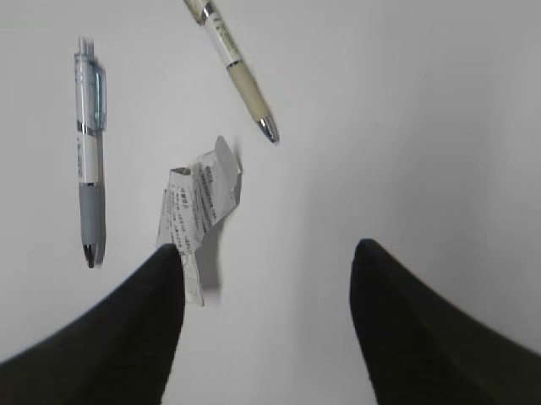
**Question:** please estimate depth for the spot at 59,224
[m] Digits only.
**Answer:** 0.271

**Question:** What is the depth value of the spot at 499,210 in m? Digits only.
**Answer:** 0.260

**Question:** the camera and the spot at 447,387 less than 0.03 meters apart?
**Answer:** No

